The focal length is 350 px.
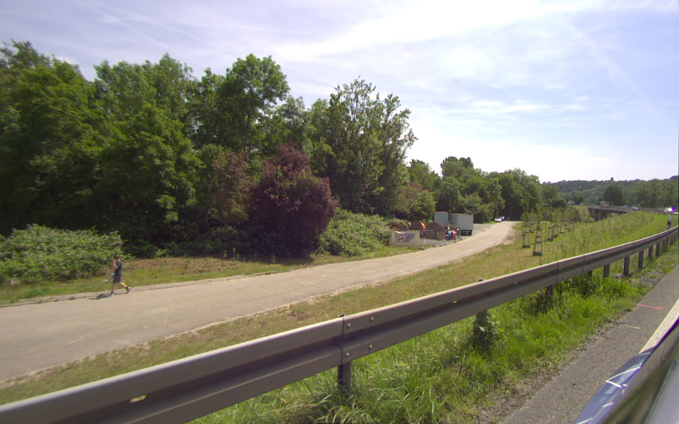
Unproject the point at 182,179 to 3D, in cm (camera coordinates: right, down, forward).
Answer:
(-1183, -215, 2719)

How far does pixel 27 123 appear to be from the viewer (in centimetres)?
2507

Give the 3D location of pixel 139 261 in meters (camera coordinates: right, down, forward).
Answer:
(-12.49, 3.31, 22.40)

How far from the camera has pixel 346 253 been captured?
98.9ft

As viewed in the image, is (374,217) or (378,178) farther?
(378,178)

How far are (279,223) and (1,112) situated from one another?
2282 centimetres

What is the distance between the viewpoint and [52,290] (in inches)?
613

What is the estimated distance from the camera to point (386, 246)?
37297 mm

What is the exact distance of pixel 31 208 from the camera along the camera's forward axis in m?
28.5

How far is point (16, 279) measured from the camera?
15.9m

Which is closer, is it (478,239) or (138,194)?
(138,194)

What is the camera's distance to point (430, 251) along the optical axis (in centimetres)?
3471

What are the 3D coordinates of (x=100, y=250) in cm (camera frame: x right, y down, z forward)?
(-1280, 223, 1919)

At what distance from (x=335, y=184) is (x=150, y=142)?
23730 millimetres

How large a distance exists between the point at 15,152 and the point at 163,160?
11.5 m

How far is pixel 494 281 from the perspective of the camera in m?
20.3

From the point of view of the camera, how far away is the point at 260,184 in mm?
26753

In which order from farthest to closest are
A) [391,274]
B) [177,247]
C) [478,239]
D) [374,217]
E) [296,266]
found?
1. [478,239]
2. [374,217]
3. [177,247]
4. [296,266]
5. [391,274]

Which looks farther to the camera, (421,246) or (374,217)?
(374,217)

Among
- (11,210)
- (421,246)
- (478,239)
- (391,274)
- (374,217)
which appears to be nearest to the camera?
(391,274)

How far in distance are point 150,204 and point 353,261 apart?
15.9 m

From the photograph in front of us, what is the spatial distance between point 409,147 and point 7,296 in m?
45.6

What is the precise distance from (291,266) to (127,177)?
12.1 m
